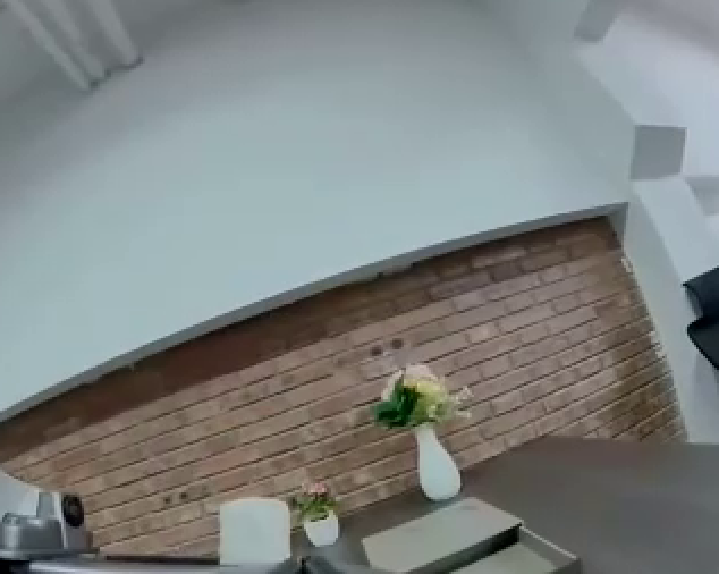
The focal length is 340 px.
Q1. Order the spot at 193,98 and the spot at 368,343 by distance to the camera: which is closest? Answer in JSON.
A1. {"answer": "spot at 368,343"}

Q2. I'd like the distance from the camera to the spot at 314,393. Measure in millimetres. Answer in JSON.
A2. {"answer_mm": 983}

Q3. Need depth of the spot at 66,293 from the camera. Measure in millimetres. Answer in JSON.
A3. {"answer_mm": 900}

